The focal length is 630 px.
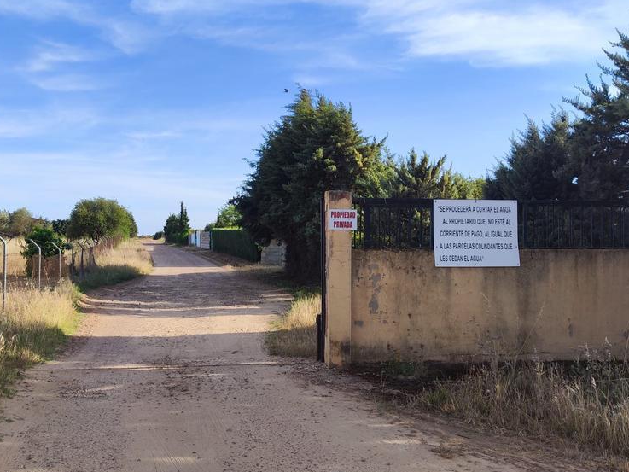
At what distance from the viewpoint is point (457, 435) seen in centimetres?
589

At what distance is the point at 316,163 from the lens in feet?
65.8

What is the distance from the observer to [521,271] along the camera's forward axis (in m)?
9.12

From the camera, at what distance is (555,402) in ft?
20.6

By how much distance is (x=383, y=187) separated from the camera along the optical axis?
1825 cm

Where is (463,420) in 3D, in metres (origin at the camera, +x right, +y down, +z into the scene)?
(1.50, 1.86, 6.42)

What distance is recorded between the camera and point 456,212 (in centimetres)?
891

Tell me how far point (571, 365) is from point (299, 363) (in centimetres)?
383

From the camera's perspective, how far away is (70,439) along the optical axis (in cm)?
546

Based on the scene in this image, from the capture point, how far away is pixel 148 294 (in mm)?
20339

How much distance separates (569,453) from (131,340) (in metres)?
7.85

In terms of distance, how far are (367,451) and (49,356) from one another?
5964 mm

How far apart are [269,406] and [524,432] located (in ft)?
8.37

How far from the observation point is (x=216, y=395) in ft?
23.3

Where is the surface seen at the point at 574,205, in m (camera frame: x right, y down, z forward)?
(3.78, -0.45, 9.34)

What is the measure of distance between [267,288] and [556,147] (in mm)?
10566

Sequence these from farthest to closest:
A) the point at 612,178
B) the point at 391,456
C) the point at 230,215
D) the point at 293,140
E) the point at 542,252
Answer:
the point at 230,215 → the point at 293,140 → the point at 612,178 → the point at 542,252 → the point at 391,456

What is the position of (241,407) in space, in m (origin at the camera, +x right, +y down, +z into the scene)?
(-0.77, 1.82, 6.61)

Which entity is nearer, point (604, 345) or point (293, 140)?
point (604, 345)

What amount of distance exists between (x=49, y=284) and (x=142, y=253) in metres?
27.3

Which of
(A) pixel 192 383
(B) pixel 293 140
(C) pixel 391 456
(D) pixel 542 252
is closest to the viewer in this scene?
(C) pixel 391 456

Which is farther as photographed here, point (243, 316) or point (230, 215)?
point (230, 215)

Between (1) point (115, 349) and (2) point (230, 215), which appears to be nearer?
(1) point (115, 349)
